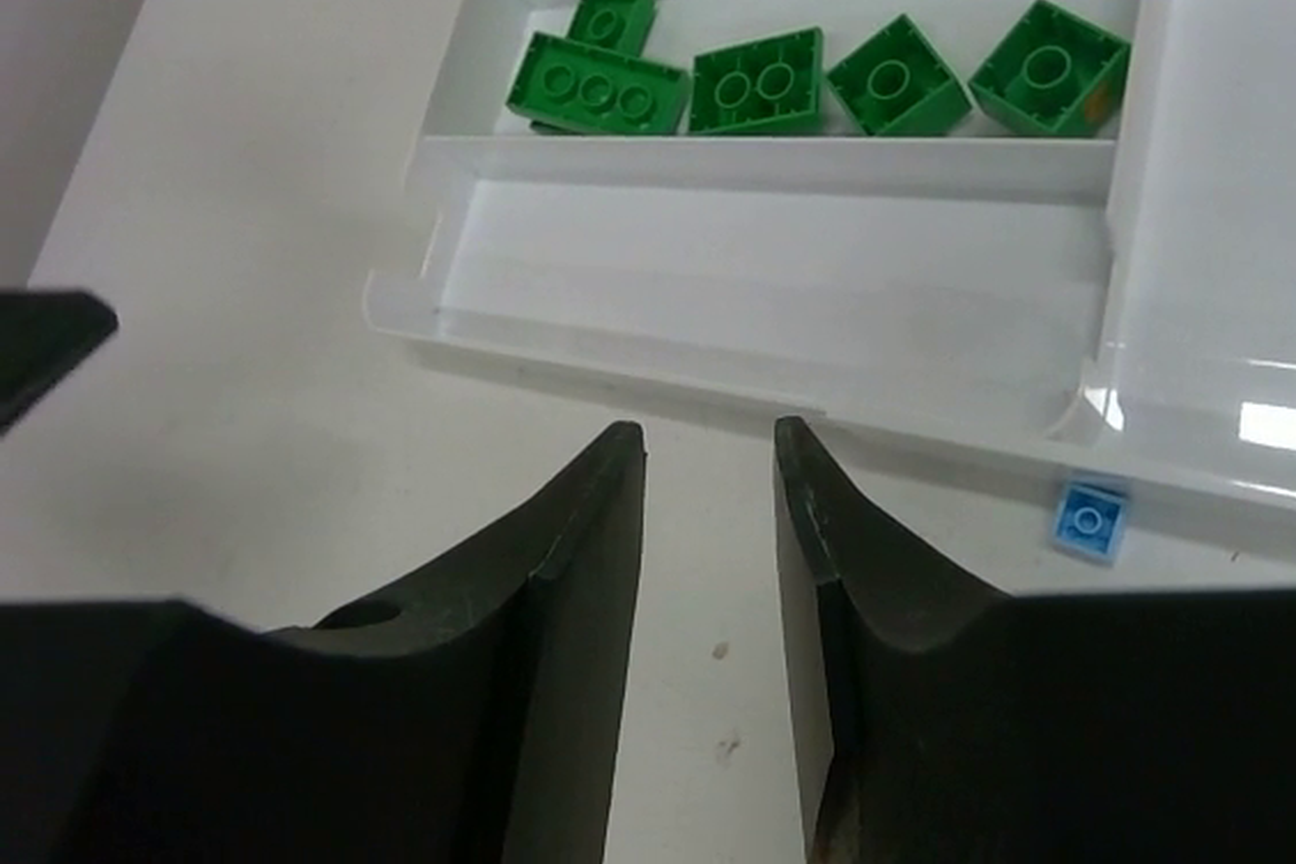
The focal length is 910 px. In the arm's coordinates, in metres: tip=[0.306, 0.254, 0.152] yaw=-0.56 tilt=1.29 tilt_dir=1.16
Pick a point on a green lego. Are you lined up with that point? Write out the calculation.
Green lego: at (897, 86)
Spot straight below the gripper: (935, 538)
Error right in the image: about 0.008 m (as if seen from straight overhead; perspective puts the point's pixel left of the landing spot)
Error up in the image: about 0.135 m
Image right, in the arm's axes = (cos(yaw), sin(yaw)) = (cos(-0.56), sin(-0.56)) = (0.847, -0.531)
Image up, in the arm's axes = (-sin(yaw), cos(yaw)) = (0.531, 0.847)
Move = error right * image right + error up * image up = 0.008 * (0.847, -0.531) + 0.135 * (0.531, 0.847) = (0.078, 0.110) m
Target = tip + move = (0.306, 0.254) + (0.078, 0.110) = (0.384, 0.364) m
Length of the move = sqrt(0.078^2 + 0.110^2) = 0.135 m
Lined up (within 0.02 m)? 0.135 >= 0.02, so no
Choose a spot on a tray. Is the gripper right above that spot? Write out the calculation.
Tray: at (1202, 309)
Spot straight below the gripper: (935, 538)
Error right in the image: about 0.078 m
Error up in the image: about 0.052 m
Image right, in the arm's axes = (cos(yaw), sin(yaw)) = (cos(-0.56), sin(-0.56)) = (0.847, -0.531)
Image up, in the arm's axes = (-sin(yaw), cos(yaw)) = (0.531, 0.847)
Move = error right * image right + error up * image up = 0.078 * (0.847, -0.531) + 0.052 * (0.531, 0.847) = (0.094, 0.003) m
Target = tip + move = (0.306, 0.254) + (0.094, 0.003) = (0.400, 0.257) m
Length of the move = sqrt(0.094^2 + 0.003^2) = 0.094 m
Lined up (within 0.02 m)? 0.094 >= 0.02, so no
